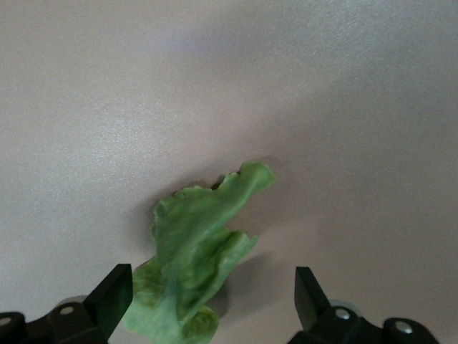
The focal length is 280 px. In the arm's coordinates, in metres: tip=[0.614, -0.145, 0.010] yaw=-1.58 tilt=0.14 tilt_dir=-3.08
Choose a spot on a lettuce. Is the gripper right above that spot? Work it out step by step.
Lettuce: pixel (197, 251)
Going straight down, the gripper lands at: (214, 266)
Gap right in the image ~ -0.007 m
Gap up in the image ~ 0.026 m
Image right, in the arm's axes = (cos(yaw), sin(yaw)) = (cos(-1.58), sin(-1.58)) = (-0.009, -1.000)
Image up, in the arm's axes = (-sin(yaw), cos(yaw)) = (1.000, -0.009)
Move = gap right * image right + gap up * image up = -0.007 * (-0.009, -1.000) + 0.026 * (1.000, -0.009) = (0.026, 0.007) m
Target = tip + move = (0.614, -0.145) + (0.026, 0.007) = (0.640, -0.138) m
Length of the move = sqrt(0.026**2 + 0.007**2) = 0.027 m
Lined up (within 0.02 m)? 0.027 >= 0.02, so no
